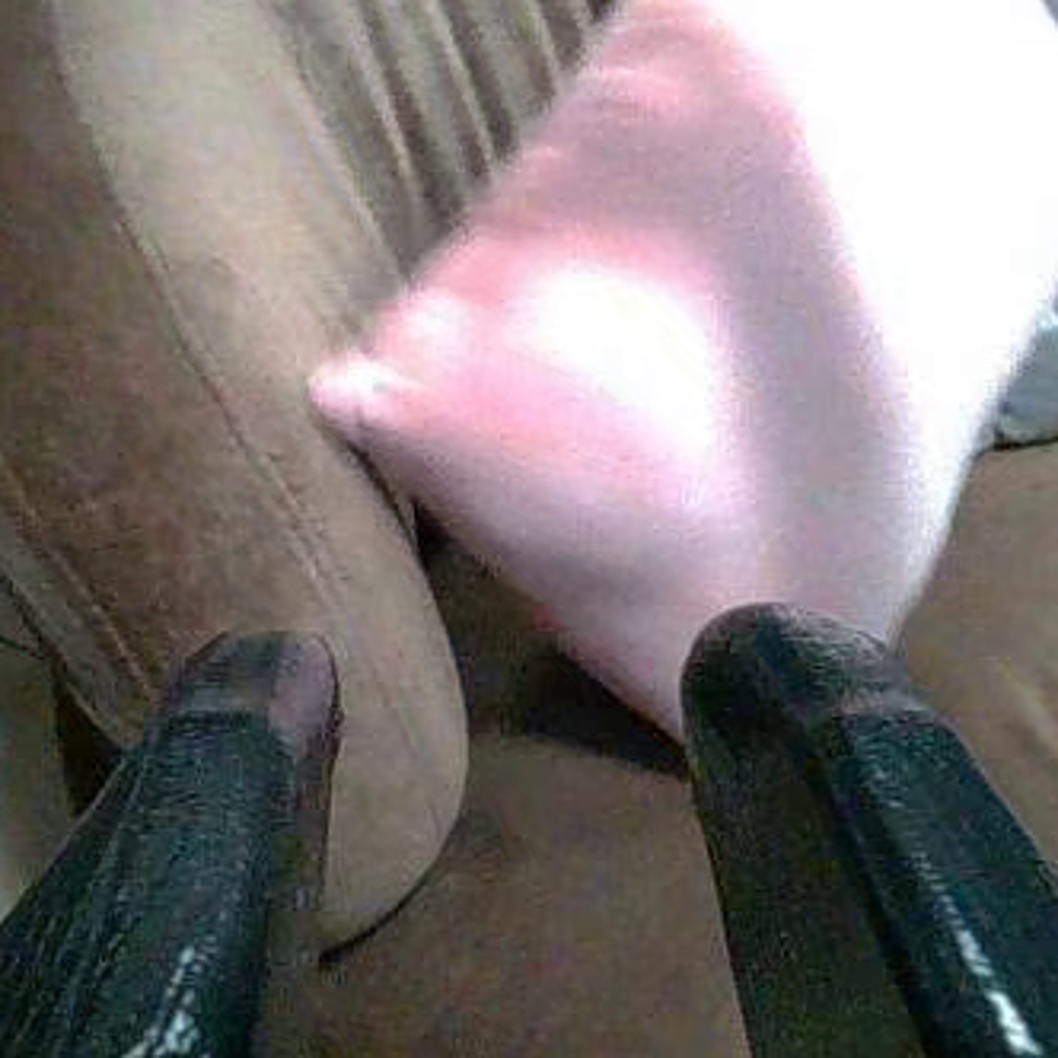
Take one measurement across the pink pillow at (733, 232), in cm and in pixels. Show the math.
Real size ≈ 22.1 cm
Edges: (559, 105), (986, 416)
Size in pixels = √((986 - 559)² + (416 - 105)²) = 528 px
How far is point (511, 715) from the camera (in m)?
0.58
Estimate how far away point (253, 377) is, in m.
0.43
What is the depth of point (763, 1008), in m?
0.09
